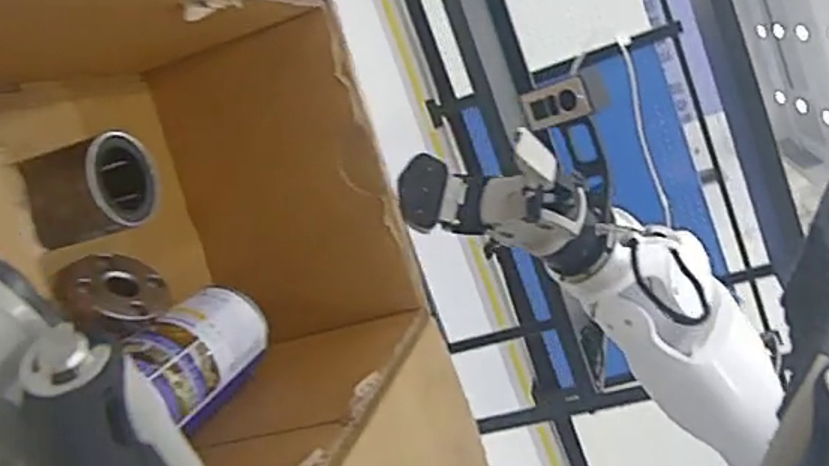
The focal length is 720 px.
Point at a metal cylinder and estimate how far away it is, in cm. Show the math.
Pixel: (86, 191)
Endpoints: (77, 143), (106, 235)
Span in the image = sqrt((106 - 77)^2 + (235 - 143)^2) = 96 px
Real span ≈ 4.7 cm
Distance = focal length * real span / span in the image = 720 * 4.7 / 96 = 35.2 cm
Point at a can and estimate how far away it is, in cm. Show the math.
Pixel: (206, 339)
Endpoints: (174, 307), (234, 389)
Span in the image = sqrt((234 - 174)^2 + (389 - 307)^2) = 102 px
Real span ≈ 6.0 cm
Distance = focal length * real span / span in the image = 720 * 6.0 / 102 = 42.4 cm
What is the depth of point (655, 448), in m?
3.274
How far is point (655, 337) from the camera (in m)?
0.571
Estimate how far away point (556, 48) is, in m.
3.208
